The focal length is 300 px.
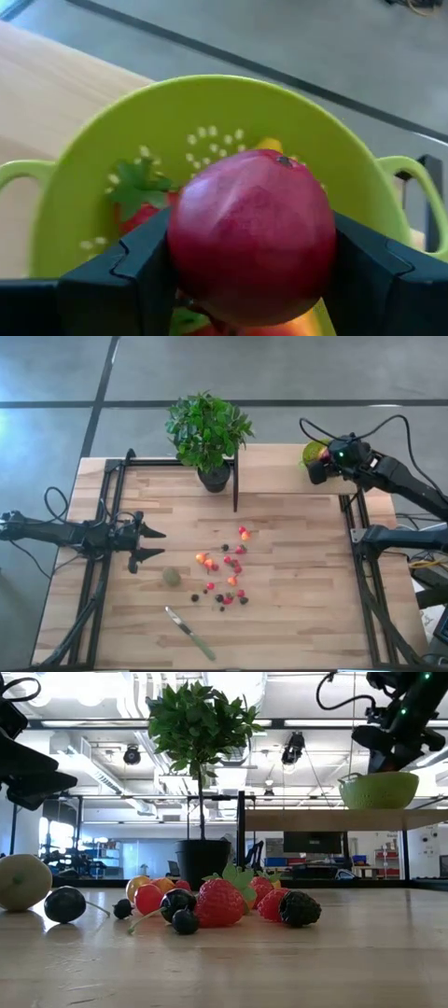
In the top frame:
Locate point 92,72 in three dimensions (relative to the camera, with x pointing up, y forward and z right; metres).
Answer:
(0.074, 0.233, -0.101)

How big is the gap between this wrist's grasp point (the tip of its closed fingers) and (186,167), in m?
0.075

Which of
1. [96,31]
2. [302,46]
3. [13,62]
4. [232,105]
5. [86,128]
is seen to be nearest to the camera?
[86,128]

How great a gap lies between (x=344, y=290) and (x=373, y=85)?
196.1cm

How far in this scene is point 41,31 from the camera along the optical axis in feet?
5.136

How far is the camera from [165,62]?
159.8cm

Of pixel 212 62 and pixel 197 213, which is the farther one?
pixel 212 62

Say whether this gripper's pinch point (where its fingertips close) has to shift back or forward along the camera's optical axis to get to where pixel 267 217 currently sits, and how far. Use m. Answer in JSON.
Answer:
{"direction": "back", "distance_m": 0.038}

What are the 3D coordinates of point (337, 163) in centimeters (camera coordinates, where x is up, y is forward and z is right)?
(0.2, 16.1, 6.0)

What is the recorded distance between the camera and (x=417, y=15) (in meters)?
2.196

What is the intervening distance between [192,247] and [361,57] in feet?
6.950

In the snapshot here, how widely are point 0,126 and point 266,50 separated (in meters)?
1.744

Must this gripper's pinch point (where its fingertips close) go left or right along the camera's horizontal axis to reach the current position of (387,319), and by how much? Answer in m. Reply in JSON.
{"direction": "right", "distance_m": 0.024}

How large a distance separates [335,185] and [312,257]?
101mm

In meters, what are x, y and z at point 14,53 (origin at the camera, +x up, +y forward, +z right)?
(0.088, 0.230, -0.161)

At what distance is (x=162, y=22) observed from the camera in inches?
68.43

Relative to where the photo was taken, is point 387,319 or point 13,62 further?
point 13,62

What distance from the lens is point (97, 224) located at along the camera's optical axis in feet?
0.459

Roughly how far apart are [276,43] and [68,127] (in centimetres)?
179.9

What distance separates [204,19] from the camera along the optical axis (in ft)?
5.909

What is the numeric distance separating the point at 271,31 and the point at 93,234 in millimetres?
1948

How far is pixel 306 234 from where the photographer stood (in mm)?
73

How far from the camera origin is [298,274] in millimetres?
72

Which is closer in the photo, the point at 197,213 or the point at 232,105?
the point at 197,213

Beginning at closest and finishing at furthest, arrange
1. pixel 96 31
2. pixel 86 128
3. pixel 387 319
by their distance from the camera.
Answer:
pixel 387 319
pixel 86 128
pixel 96 31

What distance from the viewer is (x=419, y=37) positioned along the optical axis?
2081 millimetres

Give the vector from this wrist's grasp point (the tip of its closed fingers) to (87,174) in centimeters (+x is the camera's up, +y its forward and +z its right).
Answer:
(1.5, 2.3, -6.9)
